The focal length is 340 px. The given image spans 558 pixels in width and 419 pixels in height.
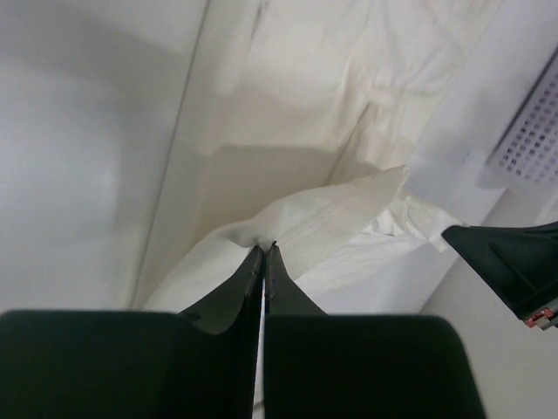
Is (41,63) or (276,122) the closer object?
(41,63)

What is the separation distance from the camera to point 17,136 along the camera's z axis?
139 millimetres

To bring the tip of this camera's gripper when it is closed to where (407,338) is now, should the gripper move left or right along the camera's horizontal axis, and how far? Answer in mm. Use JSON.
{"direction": "right", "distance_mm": 18}

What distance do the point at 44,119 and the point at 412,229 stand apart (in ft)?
0.821

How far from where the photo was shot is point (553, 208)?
50.1cm

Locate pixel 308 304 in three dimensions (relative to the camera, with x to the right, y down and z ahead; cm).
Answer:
(0.7, 2.3, 8.6)

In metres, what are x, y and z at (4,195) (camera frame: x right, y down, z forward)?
(-0.120, -0.007, 0.148)

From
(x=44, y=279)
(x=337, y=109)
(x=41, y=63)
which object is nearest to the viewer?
(x=41, y=63)

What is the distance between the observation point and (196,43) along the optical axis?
6.47 inches

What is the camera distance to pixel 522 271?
0.912 feet

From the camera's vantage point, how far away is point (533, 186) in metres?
0.466

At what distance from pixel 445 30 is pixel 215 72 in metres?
0.200

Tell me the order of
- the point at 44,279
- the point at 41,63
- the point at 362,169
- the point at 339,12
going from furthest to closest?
the point at 362,169
the point at 339,12
the point at 44,279
the point at 41,63

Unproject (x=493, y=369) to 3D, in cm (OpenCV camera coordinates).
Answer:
(45.7, 33.5, 72.3)

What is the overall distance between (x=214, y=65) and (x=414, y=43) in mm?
164

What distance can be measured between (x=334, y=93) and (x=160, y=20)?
126 mm

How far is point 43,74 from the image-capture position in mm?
134

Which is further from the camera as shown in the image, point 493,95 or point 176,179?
point 493,95

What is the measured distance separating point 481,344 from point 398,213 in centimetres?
65.8

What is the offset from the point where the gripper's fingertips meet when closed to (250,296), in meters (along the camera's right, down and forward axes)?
(-0.002, 0.006, -0.057)

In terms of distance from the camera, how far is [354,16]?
0.210 metres

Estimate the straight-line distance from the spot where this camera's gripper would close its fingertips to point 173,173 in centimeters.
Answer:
7.9

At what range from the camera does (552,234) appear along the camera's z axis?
0.893 feet

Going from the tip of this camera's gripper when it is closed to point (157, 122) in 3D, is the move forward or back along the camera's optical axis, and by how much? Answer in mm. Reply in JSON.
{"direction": "forward", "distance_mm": 23}

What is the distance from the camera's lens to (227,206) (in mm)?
231

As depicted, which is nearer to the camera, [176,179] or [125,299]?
[176,179]

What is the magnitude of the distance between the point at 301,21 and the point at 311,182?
0.386 ft
